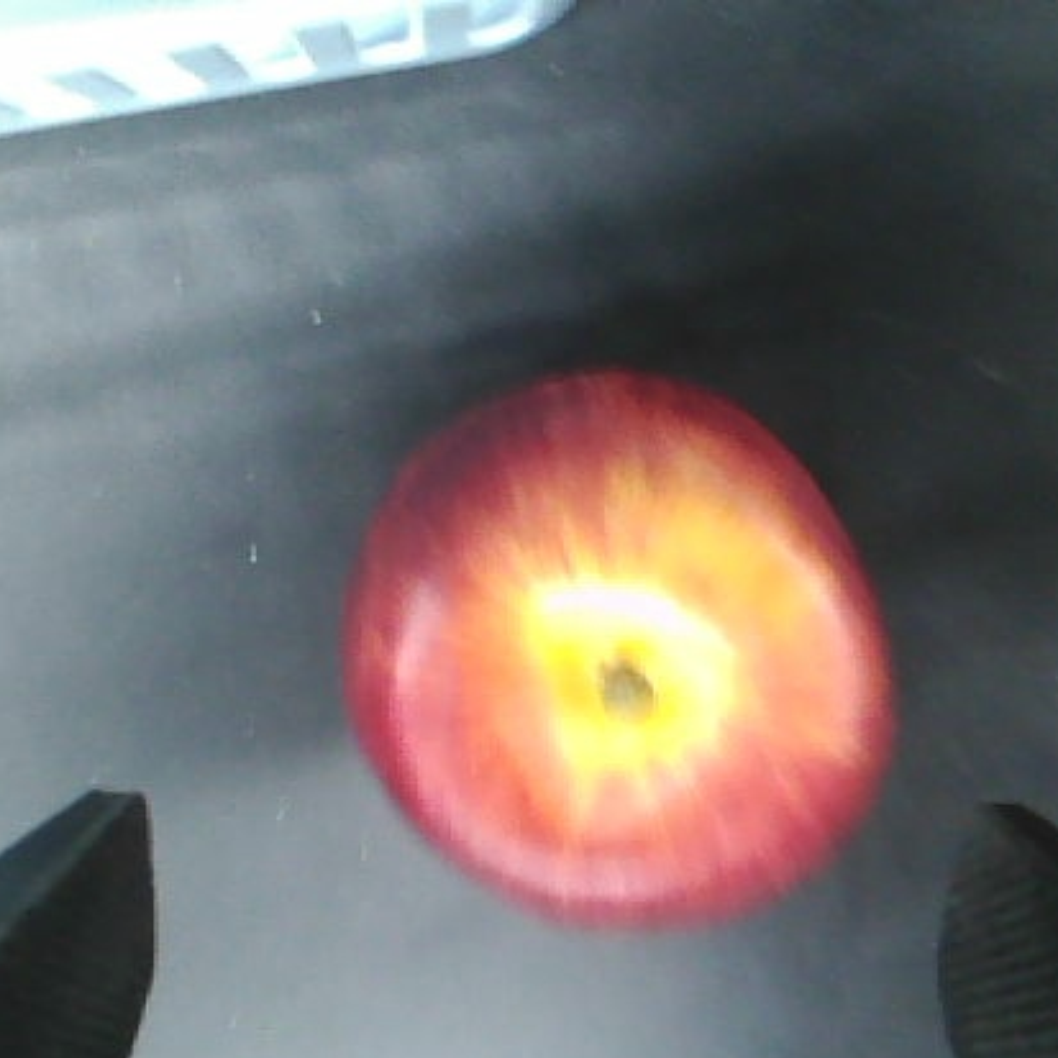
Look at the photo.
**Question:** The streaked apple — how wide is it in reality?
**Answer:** 7.2 centimeters.

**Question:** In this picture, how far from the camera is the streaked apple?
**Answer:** 16.1 centimeters.

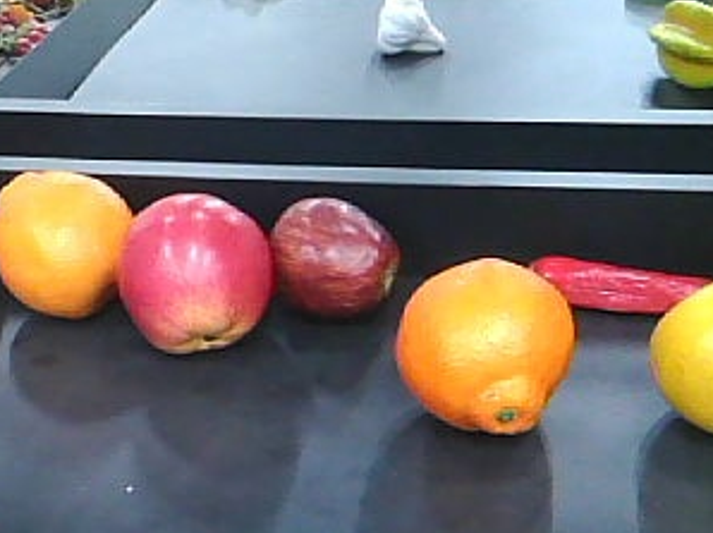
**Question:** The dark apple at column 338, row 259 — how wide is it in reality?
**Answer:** 7.6 centimeters.

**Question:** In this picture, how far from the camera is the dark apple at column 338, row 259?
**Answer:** 70.6 centimeters.

